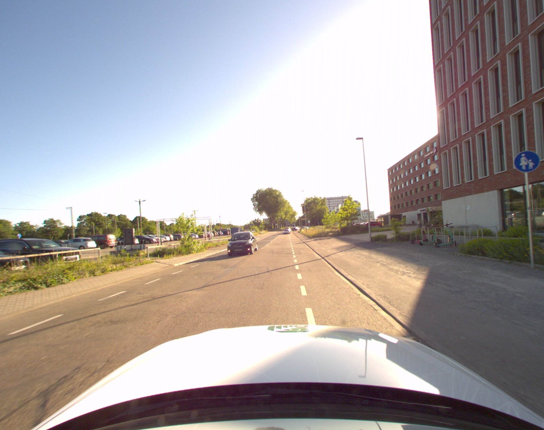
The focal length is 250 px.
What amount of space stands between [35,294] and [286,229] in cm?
6251

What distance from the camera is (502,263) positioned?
23.4 feet

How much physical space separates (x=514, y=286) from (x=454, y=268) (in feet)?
6.88

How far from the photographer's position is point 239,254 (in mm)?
15853

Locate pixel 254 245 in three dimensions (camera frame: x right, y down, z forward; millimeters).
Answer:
(-1166, 2195, 17852)

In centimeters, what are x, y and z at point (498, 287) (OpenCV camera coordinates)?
(477, 151, 497)

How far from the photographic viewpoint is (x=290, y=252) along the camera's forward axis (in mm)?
15169

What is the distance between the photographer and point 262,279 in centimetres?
745

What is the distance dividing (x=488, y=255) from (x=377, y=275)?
4.56 metres

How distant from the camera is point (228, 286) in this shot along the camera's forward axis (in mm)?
6776

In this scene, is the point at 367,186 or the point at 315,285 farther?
the point at 367,186

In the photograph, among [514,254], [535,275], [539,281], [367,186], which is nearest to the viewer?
[539,281]

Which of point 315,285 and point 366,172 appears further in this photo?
point 366,172

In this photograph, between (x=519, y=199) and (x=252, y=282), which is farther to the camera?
(x=519, y=199)

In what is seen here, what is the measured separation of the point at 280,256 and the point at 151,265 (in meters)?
6.80

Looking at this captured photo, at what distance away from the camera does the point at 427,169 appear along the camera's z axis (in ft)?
201

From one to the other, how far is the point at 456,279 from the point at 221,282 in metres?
6.13

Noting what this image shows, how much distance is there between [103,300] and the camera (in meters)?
6.17

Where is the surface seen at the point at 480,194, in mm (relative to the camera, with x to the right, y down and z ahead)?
(13935, -1332, 16171)

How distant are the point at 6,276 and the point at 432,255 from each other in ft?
48.0

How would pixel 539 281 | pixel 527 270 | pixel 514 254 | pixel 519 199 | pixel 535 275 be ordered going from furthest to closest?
pixel 519 199 > pixel 514 254 > pixel 527 270 > pixel 535 275 > pixel 539 281

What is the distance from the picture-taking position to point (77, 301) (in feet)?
20.5

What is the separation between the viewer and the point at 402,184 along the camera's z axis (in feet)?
253
